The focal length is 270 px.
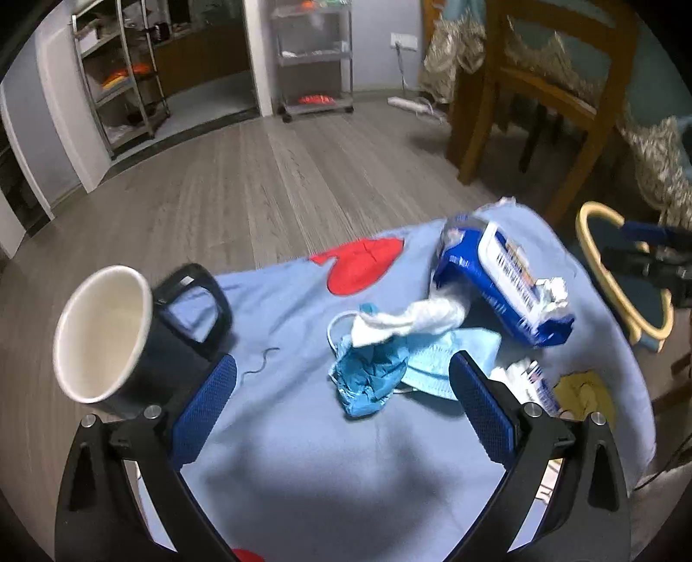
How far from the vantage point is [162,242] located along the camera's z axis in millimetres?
623

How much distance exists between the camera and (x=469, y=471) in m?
0.14

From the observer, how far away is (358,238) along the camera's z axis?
59.9 cm

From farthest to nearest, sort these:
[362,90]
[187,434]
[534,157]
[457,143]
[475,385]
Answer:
[362,90] > [534,157] > [457,143] > [475,385] > [187,434]

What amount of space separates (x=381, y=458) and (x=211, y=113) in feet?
6.25

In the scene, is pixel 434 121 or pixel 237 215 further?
pixel 434 121

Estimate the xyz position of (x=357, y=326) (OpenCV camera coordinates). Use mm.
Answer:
(8, 25, 152)

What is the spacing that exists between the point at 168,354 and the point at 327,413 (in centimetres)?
11.6

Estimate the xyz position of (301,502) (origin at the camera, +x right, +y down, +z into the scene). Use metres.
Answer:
(-0.029, 0.151, 0.135)

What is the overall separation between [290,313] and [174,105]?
9.030 feet

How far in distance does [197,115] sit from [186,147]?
0.64 meters

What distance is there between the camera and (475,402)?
81 millimetres

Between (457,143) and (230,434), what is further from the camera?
(457,143)

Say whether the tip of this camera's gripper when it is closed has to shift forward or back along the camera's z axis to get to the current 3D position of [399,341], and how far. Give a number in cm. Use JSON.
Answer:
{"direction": "forward", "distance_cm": 3.1}

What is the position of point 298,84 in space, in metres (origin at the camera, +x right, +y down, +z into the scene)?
(-0.216, -0.962, 1.018)

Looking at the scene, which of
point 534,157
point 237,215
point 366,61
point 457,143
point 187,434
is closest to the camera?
point 187,434

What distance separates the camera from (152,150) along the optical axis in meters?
1.08

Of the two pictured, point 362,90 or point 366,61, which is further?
point 362,90

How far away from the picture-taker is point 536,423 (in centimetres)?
5.4

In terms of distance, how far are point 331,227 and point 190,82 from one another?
2.88m

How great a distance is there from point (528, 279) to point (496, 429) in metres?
0.18

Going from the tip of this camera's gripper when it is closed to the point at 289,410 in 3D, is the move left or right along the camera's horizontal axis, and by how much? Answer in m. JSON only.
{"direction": "left", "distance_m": 0.038}

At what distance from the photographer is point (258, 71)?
92.2 cm

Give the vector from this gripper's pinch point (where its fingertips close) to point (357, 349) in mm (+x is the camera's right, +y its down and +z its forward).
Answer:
(10, 9, 40)

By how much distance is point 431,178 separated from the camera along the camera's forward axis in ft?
2.45

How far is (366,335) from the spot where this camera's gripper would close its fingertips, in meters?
0.02

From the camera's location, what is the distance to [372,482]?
0.476 ft
